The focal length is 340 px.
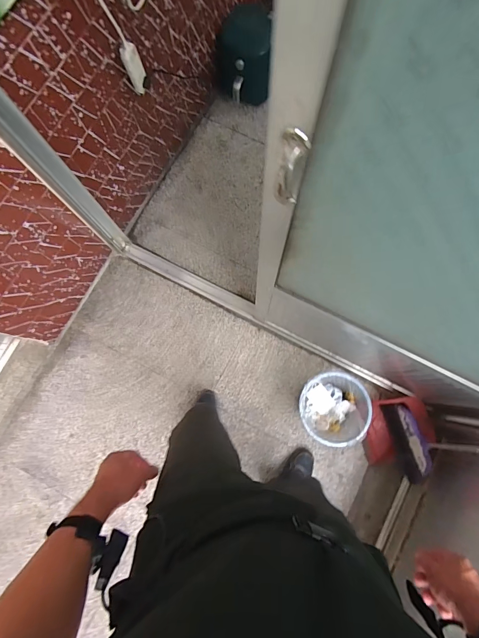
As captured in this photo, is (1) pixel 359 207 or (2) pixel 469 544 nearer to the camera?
(1) pixel 359 207

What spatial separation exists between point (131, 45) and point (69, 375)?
1.22 metres

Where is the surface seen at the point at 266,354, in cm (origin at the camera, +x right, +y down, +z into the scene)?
(11.5, 15.4, 146.7)

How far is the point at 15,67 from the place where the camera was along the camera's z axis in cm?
80.9

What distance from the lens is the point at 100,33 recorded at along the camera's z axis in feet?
3.20

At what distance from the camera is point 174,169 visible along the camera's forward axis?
1647mm

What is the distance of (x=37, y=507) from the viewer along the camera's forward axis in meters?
1.34

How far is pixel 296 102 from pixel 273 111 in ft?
0.10

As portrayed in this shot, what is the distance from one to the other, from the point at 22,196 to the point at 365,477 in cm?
157.1

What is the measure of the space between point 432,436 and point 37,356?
63.06 inches

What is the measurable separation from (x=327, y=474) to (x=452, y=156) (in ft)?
4.32

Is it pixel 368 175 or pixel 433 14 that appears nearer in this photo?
pixel 433 14

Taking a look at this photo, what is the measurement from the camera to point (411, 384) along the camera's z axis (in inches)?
53.11

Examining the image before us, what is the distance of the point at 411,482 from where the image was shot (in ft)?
4.32

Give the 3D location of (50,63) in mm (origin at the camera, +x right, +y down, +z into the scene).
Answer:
(-492, -664, 886)

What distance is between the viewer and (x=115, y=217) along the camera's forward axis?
4.705ft

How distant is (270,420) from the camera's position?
55.77 inches

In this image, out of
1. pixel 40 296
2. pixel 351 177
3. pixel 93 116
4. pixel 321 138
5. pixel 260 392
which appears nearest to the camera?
pixel 321 138

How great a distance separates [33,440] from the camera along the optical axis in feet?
4.57

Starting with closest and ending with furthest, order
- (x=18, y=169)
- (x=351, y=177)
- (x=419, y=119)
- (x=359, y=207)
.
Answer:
(x=419, y=119), (x=351, y=177), (x=359, y=207), (x=18, y=169)

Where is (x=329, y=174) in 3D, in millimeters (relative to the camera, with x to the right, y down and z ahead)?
(112, -180, 422)

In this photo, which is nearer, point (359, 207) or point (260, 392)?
point (359, 207)

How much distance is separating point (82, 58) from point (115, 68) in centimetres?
14.1
